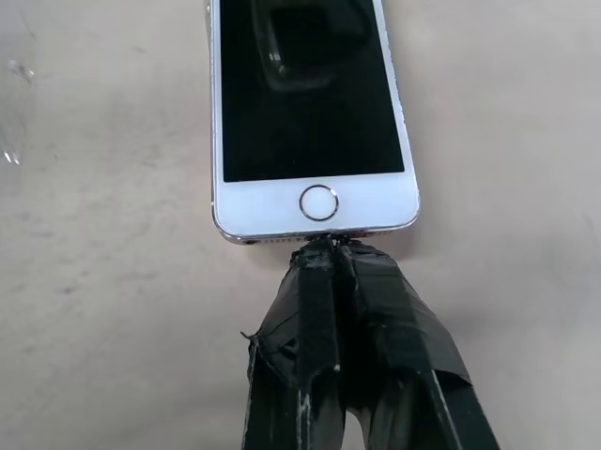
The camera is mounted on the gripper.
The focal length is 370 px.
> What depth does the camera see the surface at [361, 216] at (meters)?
approx. 0.103 meters
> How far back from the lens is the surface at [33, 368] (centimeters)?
approx. 10.4 centimeters
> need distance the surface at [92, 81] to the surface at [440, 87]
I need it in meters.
approx. 0.115 meters
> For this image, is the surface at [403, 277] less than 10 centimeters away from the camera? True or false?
true
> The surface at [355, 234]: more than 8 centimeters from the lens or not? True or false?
true
